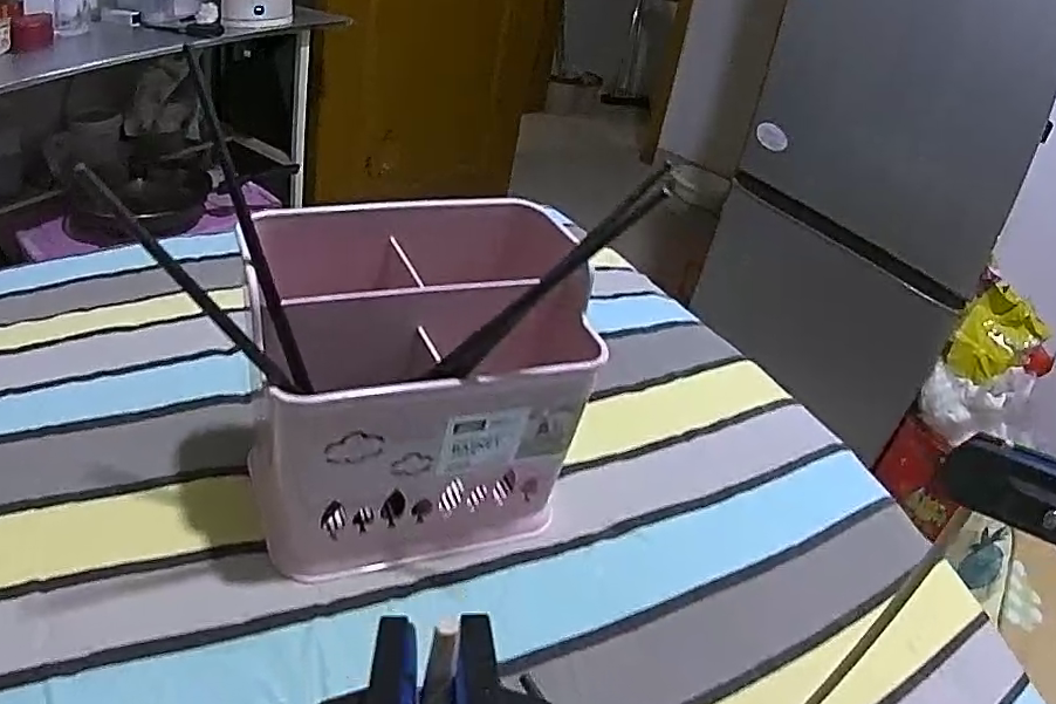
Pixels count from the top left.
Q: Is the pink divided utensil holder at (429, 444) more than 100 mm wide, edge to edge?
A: Yes.
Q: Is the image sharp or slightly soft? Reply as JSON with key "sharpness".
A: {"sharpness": "slightly soft"}
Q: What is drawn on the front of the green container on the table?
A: The container is pink, not green, and it has clouds and little trees on its front.
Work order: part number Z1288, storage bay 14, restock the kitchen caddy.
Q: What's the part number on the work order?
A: The part number on the work order is Z1288.
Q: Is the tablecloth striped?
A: Yes, it's striped.
